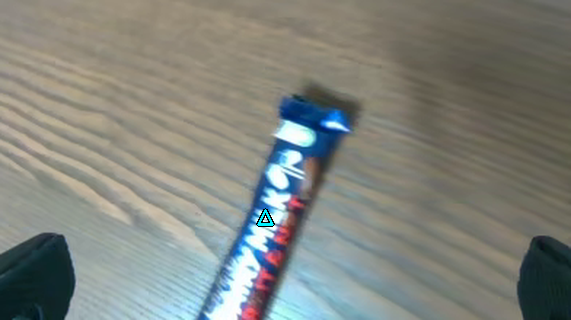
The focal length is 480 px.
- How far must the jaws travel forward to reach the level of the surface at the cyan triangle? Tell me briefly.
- Approx. 4.7 inches.
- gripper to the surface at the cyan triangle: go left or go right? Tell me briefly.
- Left!
